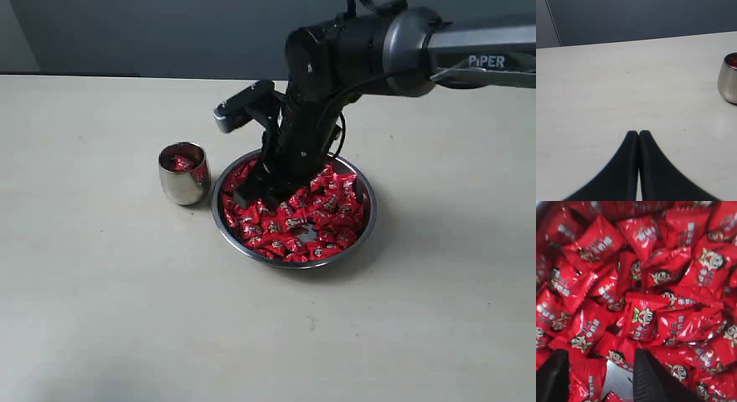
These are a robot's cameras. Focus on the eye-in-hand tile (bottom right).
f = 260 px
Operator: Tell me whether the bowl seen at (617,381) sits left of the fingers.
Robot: No
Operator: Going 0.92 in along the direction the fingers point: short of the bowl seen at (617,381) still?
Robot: Yes
